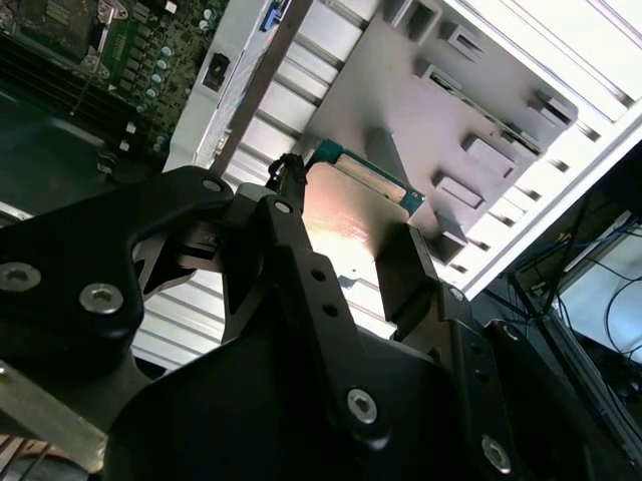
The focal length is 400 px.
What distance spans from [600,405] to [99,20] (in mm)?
1397

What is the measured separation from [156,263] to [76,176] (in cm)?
29.4

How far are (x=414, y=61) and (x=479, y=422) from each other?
0.35 metres

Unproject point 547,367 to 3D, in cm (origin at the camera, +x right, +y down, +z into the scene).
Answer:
(6.1, 3.5, 10.6)

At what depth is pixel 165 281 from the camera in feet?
0.34

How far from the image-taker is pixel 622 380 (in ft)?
5.76

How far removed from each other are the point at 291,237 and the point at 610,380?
220.8 cm

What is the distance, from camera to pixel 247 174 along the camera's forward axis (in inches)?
16.92

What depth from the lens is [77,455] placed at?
61 millimetres

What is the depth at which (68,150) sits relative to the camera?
362 millimetres

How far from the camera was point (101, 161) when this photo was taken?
0.37 meters

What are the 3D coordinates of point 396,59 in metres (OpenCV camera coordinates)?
(0.070, -0.162, 0.359)

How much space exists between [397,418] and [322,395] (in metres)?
0.02

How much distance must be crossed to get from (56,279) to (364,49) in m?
0.35

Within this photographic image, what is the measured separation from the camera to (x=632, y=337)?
4.986 feet

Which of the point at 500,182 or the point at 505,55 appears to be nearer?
the point at 505,55

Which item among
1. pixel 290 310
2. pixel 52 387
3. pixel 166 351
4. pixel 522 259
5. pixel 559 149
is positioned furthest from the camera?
pixel 522 259

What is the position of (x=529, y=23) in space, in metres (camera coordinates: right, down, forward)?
(0.184, -0.188, 0.345)

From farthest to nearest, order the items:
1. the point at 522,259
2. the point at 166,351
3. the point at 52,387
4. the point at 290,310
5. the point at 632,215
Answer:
the point at 522,259
the point at 632,215
the point at 166,351
the point at 290,310
the point at 52,387

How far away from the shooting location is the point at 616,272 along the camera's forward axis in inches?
52.88

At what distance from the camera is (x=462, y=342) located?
0.313ft

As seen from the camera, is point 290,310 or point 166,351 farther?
point 166,351

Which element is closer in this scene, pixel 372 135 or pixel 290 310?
pixel 290 310
